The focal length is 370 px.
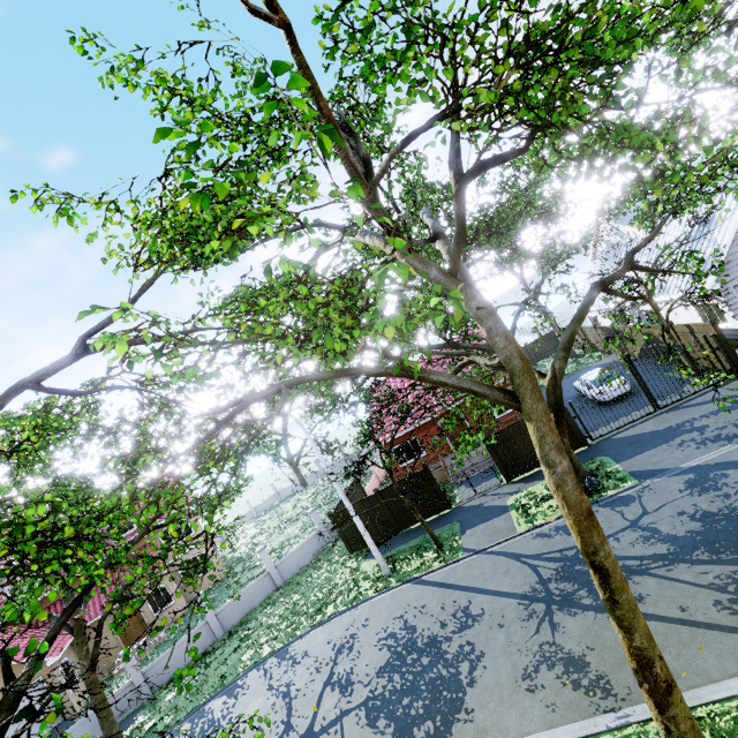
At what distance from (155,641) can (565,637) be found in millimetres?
25467

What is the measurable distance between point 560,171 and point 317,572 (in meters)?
21.5

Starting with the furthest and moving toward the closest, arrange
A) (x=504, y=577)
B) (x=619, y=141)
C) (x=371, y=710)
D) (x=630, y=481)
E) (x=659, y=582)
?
(x=630, y=481)
(x=504, y=577)
(x=371, y=710)
(x=659, y=582)
(x=619, y=141)

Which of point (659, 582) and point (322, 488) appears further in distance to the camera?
point (322, 488)

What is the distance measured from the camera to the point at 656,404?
53.2 ft

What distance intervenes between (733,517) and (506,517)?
721 centimetres

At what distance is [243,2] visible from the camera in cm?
443

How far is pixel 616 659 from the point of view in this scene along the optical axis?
7.97 meters

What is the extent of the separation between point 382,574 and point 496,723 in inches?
346

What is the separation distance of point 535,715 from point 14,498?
402 inches

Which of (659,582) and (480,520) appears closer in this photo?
(659,582)

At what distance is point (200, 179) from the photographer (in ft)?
6.72

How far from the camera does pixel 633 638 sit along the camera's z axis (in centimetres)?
555

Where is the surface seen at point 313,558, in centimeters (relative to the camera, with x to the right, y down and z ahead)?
(-346, 1174, 2284)

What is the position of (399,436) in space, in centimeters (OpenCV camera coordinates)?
(203, 448, 2450)

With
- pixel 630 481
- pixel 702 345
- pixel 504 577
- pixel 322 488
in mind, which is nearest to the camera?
pixel 504 577

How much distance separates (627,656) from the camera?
225 inches

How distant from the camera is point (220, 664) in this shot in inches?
674

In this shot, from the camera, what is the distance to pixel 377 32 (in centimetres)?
729

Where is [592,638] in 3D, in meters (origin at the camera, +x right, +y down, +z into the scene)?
(5.25, 6.33, 8.68)

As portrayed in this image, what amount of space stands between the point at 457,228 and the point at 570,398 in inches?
847

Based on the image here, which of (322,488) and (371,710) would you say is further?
(322,488)

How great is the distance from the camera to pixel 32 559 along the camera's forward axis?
6.86 m
